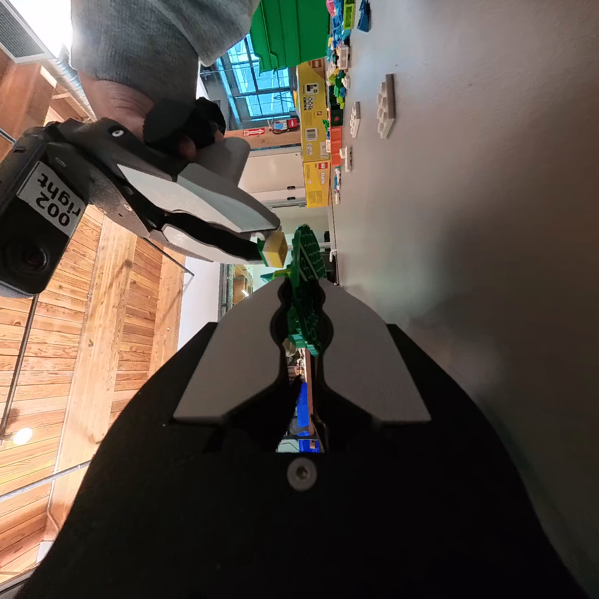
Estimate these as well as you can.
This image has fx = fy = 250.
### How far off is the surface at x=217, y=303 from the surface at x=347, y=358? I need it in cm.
442.0 centimeters or so.

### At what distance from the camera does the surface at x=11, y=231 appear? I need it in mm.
That's 143 millimeters.

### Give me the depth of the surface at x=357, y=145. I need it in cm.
About 23.7 centimeters from the camera.

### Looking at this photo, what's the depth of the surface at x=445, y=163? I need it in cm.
The camera is 8.5 centimeters from the surface at x=445, y=163.

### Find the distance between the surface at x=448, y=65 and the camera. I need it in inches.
It's roughly 3.2 inches from the lens.

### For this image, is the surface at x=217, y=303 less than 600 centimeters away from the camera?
yep

